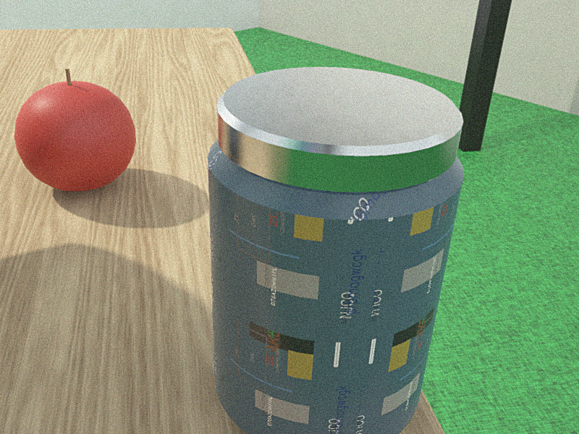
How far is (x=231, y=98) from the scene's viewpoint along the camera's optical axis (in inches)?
7.67

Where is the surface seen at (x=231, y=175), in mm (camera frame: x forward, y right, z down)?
(186, -18, -13)

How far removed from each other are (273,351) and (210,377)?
7.1cm

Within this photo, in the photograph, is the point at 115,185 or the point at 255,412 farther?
the point at 115,185

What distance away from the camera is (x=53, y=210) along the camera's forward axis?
0.378m

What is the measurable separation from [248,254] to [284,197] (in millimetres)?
24

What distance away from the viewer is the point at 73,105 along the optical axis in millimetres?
361

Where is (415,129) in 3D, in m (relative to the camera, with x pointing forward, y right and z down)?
(0.177, 0.036, -0.025)

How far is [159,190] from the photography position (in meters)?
0.405

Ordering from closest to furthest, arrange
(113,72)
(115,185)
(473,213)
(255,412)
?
(255,412)
(115,185)
(113,72)
(473,213)

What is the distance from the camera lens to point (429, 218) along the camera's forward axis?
0.590 ft

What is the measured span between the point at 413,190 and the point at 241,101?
6.1 centimetres

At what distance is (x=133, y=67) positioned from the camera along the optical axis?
0.644 m

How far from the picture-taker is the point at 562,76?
2.971 m

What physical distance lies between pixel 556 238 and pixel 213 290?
6.386 feet

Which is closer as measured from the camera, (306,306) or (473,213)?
(306,306)

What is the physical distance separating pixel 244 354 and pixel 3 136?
353 mm

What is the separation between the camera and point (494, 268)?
1789 millimetres

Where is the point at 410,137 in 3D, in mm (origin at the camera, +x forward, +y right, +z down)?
(171, 34, -22)

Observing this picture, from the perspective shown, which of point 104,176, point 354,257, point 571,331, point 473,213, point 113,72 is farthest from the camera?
point 473,213

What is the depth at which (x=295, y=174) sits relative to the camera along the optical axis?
0.170m

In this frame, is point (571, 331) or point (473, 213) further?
point (473, 213)
